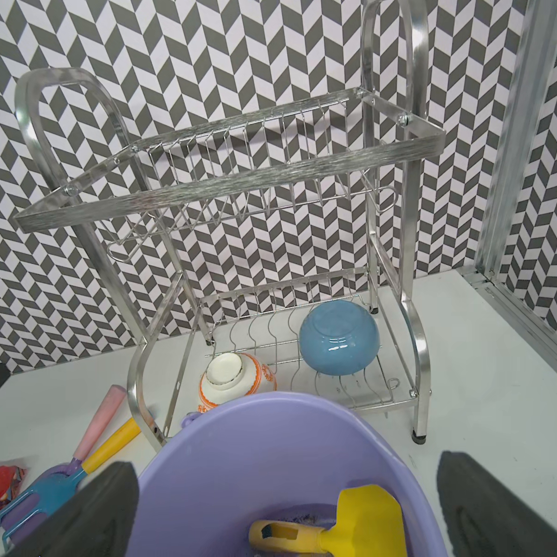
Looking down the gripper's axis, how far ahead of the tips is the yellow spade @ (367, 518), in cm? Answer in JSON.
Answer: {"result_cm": 7.4}
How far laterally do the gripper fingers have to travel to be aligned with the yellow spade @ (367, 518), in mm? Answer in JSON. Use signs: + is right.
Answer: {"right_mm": 73}
